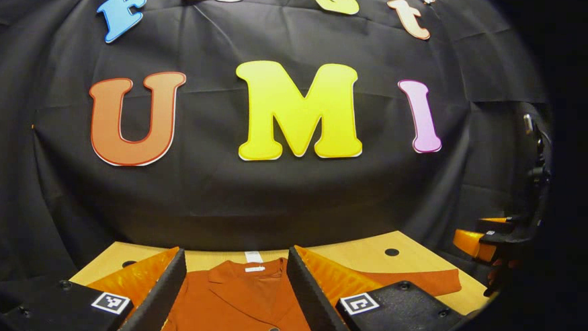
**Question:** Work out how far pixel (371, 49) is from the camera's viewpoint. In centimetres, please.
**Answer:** The depth is 61.3 cm.

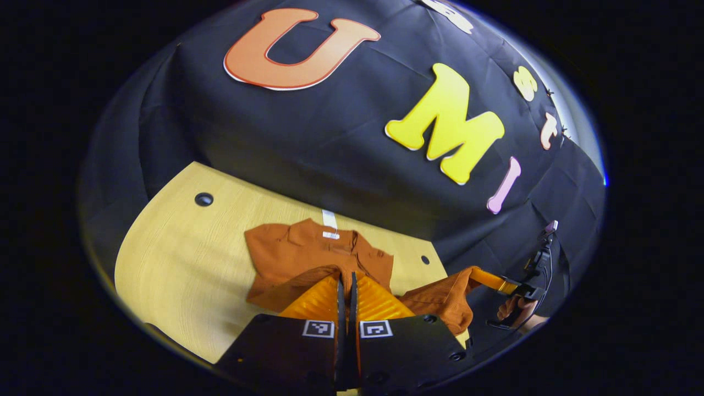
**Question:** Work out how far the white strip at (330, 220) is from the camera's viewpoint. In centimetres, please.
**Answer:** The depth is 55.6 cm.

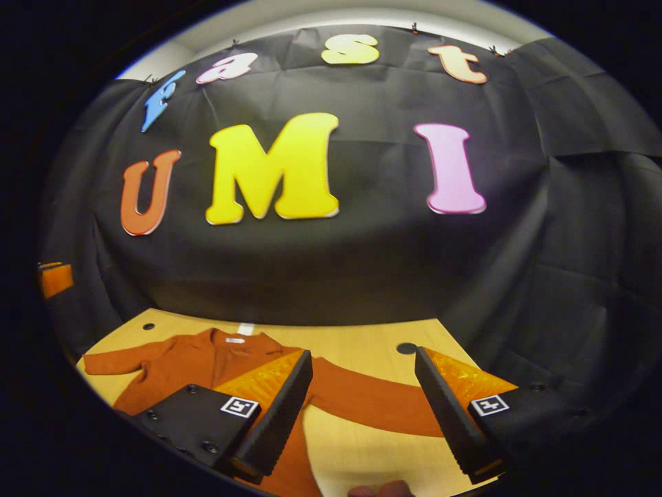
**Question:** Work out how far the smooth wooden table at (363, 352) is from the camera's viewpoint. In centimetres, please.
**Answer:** The depth is 49.6 cm.

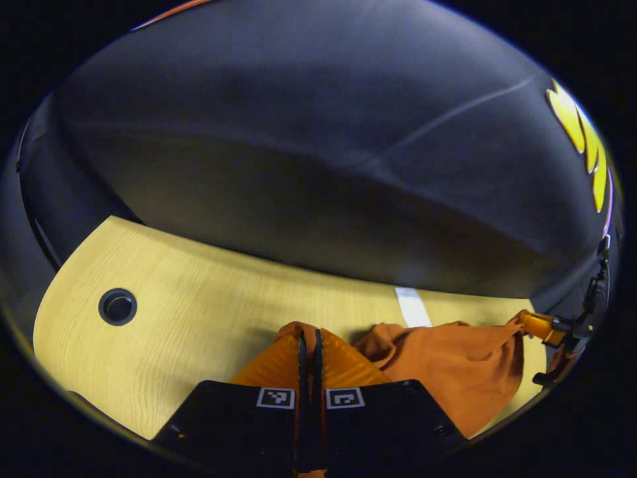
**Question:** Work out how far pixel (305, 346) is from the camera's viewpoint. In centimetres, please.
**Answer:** The depth is 11.2 cm.

